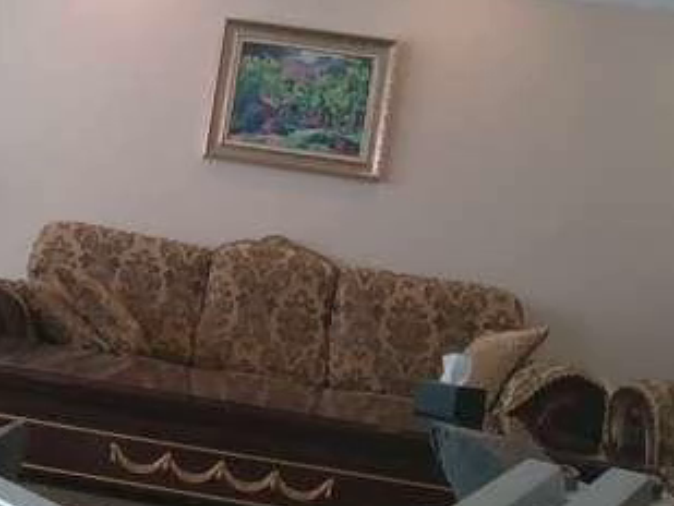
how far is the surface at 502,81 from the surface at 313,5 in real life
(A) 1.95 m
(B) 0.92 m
B
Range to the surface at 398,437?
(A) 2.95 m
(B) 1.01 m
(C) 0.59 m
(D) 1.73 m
D
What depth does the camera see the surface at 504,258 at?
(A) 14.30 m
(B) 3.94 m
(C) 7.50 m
B
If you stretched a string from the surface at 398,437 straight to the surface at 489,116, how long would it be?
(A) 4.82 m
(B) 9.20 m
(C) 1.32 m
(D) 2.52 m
D
